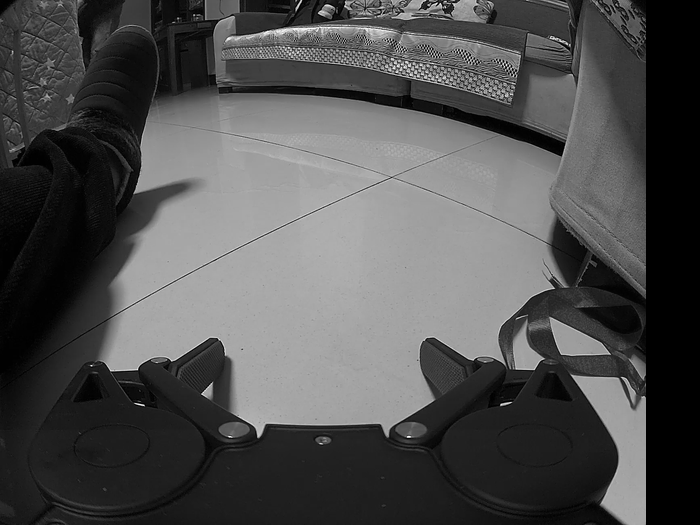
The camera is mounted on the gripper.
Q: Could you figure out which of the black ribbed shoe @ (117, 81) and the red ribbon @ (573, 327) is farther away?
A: black ribbed shoe
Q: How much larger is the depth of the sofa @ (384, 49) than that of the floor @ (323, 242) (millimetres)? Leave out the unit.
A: 507
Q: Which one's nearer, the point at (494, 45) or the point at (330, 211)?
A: point at (330, 211)
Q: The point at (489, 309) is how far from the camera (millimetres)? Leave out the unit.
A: 177
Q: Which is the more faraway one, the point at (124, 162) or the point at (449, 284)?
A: point at (124, 162)
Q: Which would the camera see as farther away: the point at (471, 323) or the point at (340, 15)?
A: point at (340, 15)
